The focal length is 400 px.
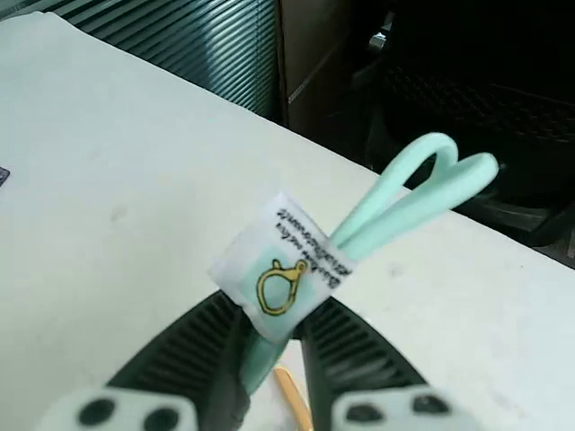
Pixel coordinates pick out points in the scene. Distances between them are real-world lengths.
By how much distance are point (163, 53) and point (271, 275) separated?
2.838 ft

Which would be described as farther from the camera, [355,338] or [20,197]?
[20,197]

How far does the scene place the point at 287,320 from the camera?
0.11 m

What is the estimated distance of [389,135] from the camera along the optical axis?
777 millimetres

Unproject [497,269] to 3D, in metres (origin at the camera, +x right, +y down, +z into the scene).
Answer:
(0.205, 0.055, 0.415)

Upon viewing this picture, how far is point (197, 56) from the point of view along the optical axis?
93.6cm

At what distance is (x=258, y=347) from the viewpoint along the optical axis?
11.4cm

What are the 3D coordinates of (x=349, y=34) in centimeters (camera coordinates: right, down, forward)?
(19.9, -67.1, 150.3)

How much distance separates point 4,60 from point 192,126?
0.27 meters

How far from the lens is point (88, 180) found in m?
0.43

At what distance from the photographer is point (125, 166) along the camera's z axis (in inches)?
17.63

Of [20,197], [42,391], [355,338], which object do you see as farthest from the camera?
[20,197]

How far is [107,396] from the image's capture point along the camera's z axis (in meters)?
0.07

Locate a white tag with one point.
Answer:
(282, 268)

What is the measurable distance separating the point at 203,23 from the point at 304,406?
853mm

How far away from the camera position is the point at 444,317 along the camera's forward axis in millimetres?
381

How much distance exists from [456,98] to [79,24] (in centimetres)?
64.1

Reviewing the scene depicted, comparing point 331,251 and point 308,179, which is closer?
point 331,251
